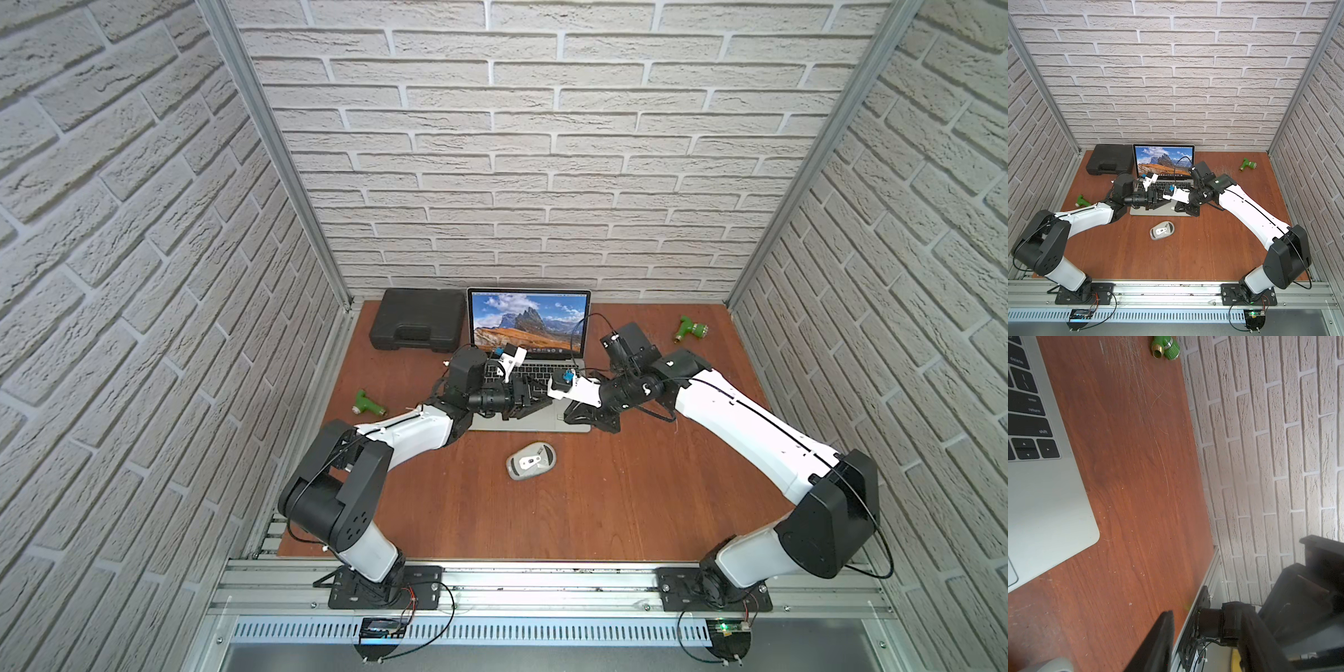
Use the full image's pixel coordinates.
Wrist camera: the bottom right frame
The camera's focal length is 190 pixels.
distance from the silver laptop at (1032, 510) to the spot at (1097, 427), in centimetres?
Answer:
Approximately 13.5 cm.
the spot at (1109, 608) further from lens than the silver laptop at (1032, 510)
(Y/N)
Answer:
Y.
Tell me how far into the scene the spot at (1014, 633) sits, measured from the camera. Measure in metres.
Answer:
Approximately 0.179 m.
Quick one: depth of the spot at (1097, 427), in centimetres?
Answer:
Approximately 28.0 cm.
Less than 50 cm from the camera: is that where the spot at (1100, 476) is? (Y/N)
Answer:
Y.
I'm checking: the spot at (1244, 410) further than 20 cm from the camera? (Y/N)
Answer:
Y.
